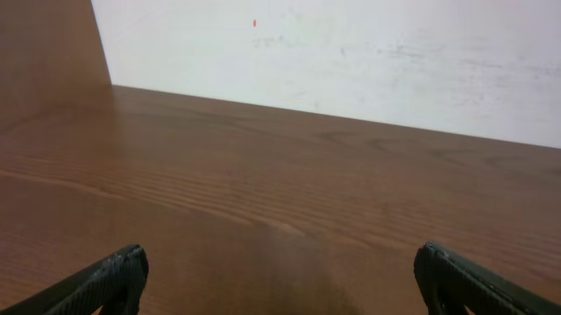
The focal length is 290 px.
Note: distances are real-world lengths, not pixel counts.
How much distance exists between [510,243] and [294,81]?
1.446 ft

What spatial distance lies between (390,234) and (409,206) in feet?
0.215

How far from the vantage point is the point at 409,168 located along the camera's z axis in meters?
0.454

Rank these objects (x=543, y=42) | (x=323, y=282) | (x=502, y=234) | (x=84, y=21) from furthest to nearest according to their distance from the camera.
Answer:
(x=84, y=21) > (x=543, y=42) > (x=502, y=234) > (x=323, y=282)

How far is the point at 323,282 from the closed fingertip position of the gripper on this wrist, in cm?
19.8

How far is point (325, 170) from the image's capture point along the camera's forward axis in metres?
0.433

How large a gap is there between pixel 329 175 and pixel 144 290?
27.4 cm

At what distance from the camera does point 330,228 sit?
33.0 cm

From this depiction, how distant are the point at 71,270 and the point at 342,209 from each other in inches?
11.45

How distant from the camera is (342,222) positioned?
34.0 centimetres

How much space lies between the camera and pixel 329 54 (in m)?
0.553

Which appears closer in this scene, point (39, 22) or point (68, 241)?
point (68, 241)

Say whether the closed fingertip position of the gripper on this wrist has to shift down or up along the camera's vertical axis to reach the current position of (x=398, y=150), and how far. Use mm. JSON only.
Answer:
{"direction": "up", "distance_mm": 47}

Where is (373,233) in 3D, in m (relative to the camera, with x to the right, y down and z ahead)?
(0.105, 0.087, 0.329)

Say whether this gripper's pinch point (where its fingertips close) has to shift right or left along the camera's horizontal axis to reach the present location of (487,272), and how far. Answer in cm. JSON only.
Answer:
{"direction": "right", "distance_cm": 5.2}

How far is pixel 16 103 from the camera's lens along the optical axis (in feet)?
1.569

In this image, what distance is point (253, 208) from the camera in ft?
1.147

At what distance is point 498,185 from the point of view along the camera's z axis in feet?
1.422

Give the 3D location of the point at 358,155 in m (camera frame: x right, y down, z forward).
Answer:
(0.127, -0.005, 0.477)

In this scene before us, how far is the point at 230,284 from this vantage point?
0.260 meters

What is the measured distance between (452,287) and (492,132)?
628 millimetres

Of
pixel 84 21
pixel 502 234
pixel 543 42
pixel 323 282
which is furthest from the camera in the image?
pixel 84 21

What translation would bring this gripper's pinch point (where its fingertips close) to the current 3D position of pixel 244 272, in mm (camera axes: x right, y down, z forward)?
(-35, 76, 177)

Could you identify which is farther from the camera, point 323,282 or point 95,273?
point 323,282

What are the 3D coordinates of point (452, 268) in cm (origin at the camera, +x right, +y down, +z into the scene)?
(4.6, 3.0, 7.6)

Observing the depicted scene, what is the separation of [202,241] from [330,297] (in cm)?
14.1
